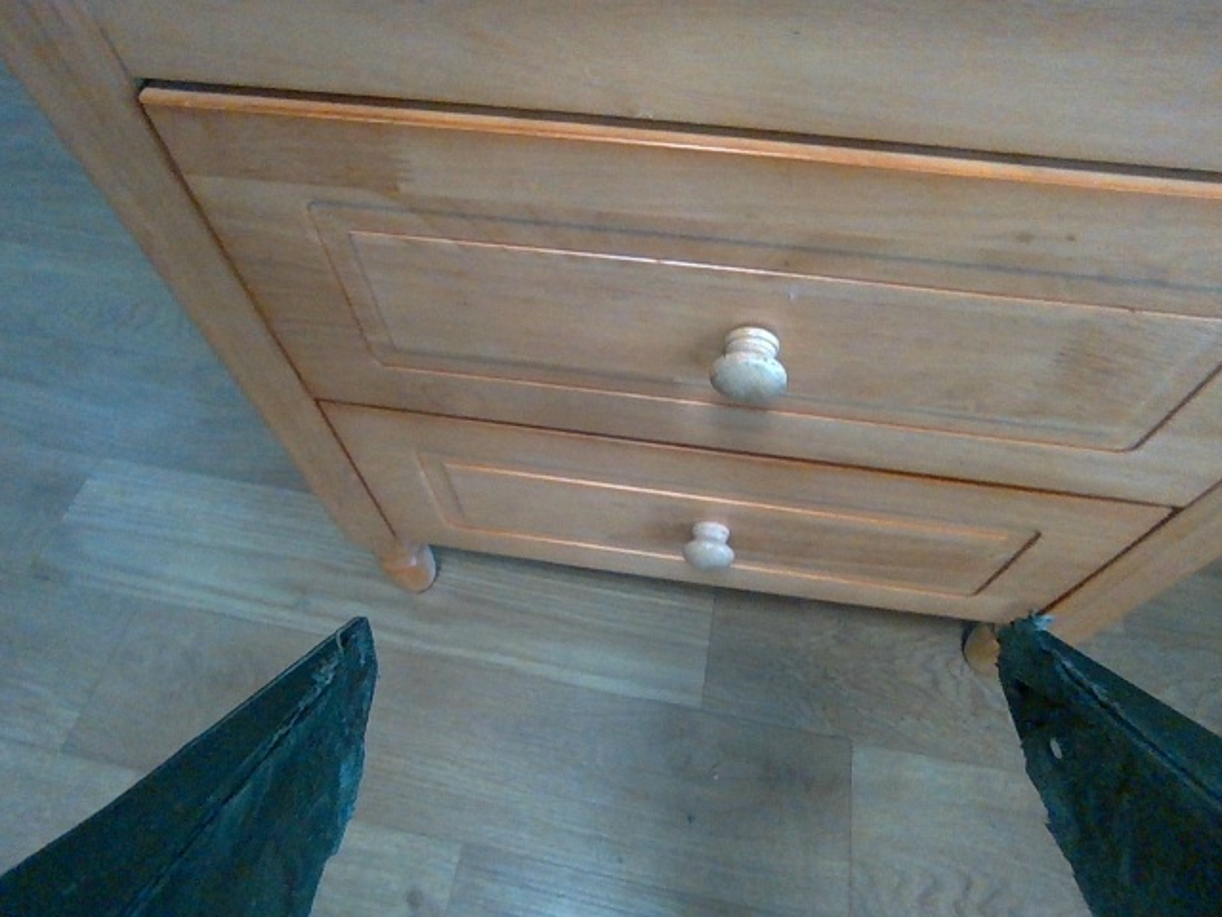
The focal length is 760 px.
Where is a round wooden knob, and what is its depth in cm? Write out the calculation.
Pixel: (749, 373)
Opposite edges: (748, 327), (748, 404)
Apparent size = 404 − 327 = 77 px
Physical size ≈ 2.5 cm
Depth = focal length × physical size / apparent size = 760 × 2.5 / 77 = 24.7 cm
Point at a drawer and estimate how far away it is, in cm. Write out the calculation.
Pixel: (587, 501)
Opposite edges: (361, 473), (1096, 567)
Apparent size = √((1096 − 361)² + (567 − 473)²) = 741 px
Physical size ≈ 36.7 cm
Depth = focal length × physical size / apparent size = 760 × 36.7 / 741 = 37.6 cm
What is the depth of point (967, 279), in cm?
22.2
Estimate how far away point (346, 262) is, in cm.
26.0
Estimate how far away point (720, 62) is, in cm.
18.2
